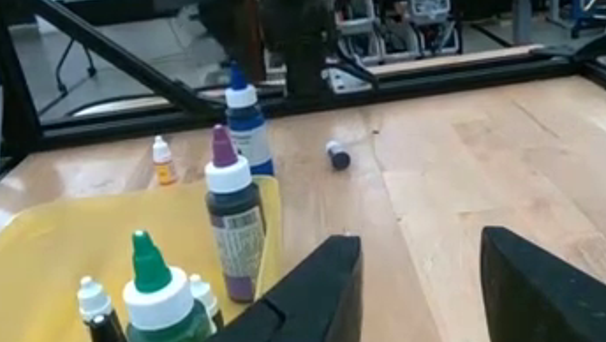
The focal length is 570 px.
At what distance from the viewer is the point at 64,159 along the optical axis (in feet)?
2.340

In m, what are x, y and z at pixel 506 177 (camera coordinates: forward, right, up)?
(0.497, 0.185, -0.006)

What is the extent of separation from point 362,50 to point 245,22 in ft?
6.472

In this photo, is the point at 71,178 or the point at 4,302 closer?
the point at 4,302

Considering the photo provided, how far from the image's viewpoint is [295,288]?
0.257ft

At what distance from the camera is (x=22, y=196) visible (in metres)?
0.631

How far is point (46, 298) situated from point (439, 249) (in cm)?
28.2

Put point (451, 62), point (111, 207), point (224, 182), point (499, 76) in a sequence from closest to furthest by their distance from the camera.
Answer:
point (224, 182) → point (111, 207) → point (499, 76) → point (451, 62)

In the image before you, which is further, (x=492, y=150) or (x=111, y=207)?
(x=492, y=150)

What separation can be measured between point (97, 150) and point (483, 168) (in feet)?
1.542

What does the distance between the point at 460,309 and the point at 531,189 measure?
0.567ft

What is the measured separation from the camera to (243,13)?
47.9 centimetres

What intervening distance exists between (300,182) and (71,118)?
1.341 ft

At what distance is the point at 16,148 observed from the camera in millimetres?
746

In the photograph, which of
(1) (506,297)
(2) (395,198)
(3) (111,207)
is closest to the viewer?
(1) (506,297)

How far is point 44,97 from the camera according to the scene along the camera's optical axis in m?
3.638

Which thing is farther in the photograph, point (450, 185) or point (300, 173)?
point (300, 173)

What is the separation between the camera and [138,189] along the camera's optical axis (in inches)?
23.73

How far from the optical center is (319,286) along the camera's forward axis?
0.078 meters

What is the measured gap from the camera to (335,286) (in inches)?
3.08

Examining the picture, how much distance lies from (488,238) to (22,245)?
389mm

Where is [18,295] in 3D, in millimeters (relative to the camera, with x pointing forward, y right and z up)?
(401, -187, -82)

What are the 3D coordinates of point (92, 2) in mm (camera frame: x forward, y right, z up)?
(3565, -1264, 1026)
